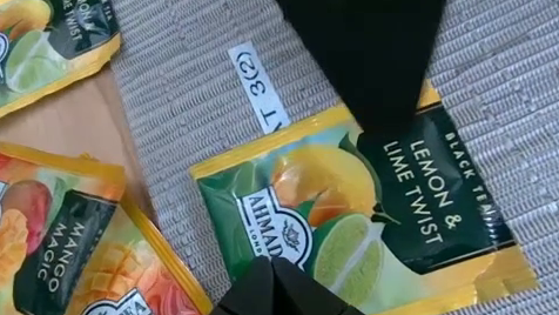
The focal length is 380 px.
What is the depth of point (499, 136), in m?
0.108
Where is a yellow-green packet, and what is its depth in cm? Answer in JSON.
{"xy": [364, 205], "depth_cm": 10.8}
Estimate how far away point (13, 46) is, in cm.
16.6
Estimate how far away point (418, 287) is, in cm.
10.0
